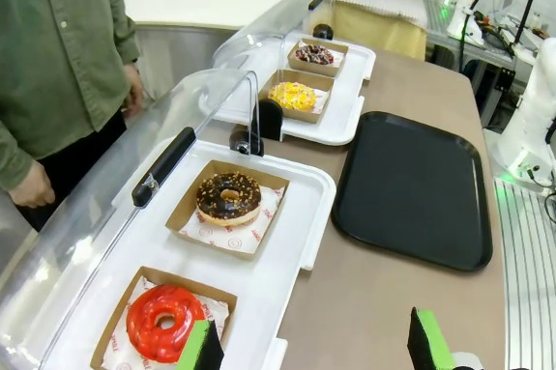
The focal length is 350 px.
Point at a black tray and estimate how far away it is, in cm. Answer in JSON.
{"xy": [413, 198], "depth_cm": 55.8}
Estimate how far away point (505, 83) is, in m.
1.505
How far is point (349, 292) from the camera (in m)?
0.442
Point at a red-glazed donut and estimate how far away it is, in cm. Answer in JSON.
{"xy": [159, 343], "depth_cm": 33.9}
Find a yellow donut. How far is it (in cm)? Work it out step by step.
Location: (292, 96)
Edges: (269, 92), (315, 99)
Size in pixels = √((315 − 269)² + (99 − 92)²) = 47 px
True size ≈ 9.2 cm
Distance = focal length × true size / size in pixels = 350 × 9.2 / 47 = 68.5 cm
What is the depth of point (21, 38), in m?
0.415
